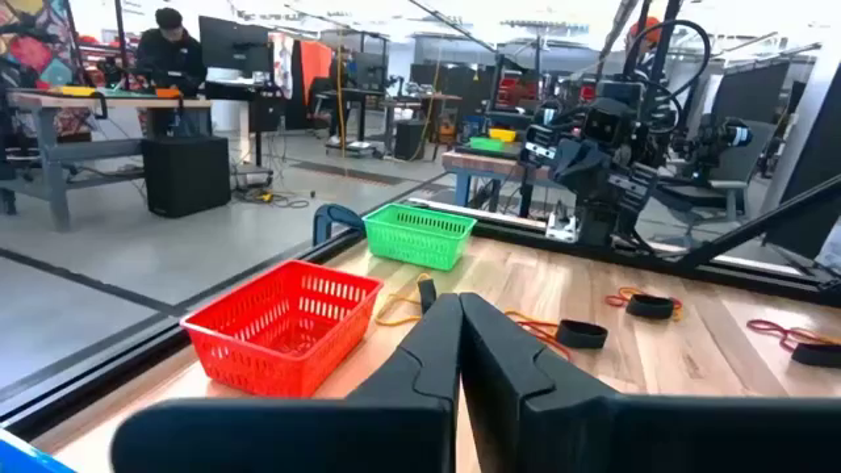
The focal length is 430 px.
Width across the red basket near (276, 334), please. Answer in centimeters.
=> The physical width of the red basket near (276, 334) comes out to 16.8 centimeters.
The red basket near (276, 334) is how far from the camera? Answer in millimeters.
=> Seen from the camera, the red basket near (276, 334) lies at a depth of 424 millimeters.
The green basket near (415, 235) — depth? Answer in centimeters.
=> Relative to the camera, the green basket near (415, 235) sits at a depth of 60.5 centimeters.
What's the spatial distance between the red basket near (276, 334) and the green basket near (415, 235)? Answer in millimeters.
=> The vector from the red basket near (276, 334) to the green basket near (415, 235) has a length of 247 millimeters.
